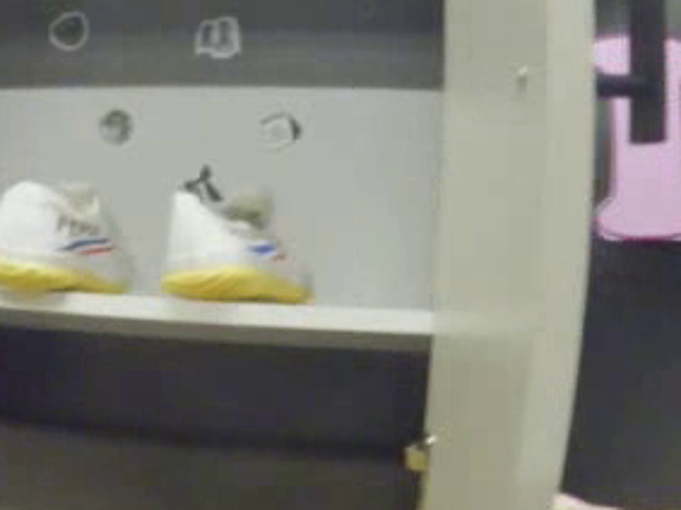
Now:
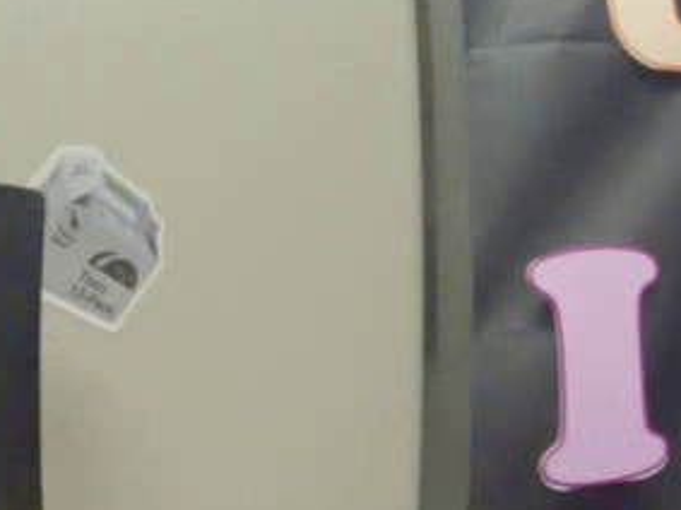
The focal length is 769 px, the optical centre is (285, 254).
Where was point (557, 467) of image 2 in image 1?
[609, 219]
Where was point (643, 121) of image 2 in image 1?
out of view
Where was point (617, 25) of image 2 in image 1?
out of view
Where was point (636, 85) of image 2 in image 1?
out of view
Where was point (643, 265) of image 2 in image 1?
out of view
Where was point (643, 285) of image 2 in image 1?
out of view
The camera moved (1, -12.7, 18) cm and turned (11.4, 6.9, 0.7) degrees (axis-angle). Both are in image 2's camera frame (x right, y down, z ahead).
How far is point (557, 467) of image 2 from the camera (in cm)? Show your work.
Same point in image 1: (609, 219)
Lens distortion: too large to triangulate
Depth ≈ 79.6 cm
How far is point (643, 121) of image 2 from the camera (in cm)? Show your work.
Same point in image 1: out of view, so can't triangulate
Depth ≈ 87.9 cm
